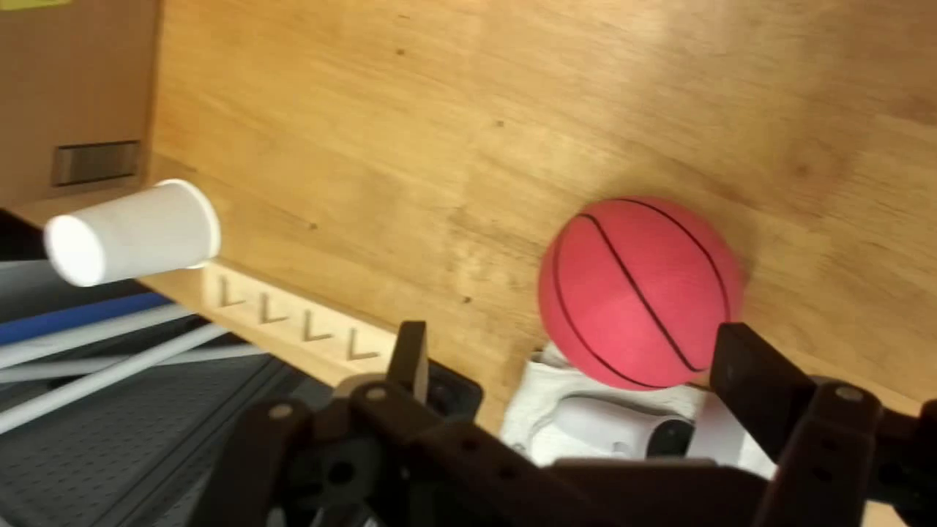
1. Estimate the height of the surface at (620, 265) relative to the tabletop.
around 3.4 inches
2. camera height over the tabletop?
around 15.4 inches
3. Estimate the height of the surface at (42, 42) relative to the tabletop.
around 4.0 inches
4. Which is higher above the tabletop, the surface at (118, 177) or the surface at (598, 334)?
the surface at (598, 334)
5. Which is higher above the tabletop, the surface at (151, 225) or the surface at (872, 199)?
the surface at (151, 225)
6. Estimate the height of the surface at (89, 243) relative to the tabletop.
around 4.3 inches
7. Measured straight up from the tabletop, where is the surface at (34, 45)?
around 4.2 inches
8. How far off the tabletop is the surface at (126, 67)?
around 1.3 inches
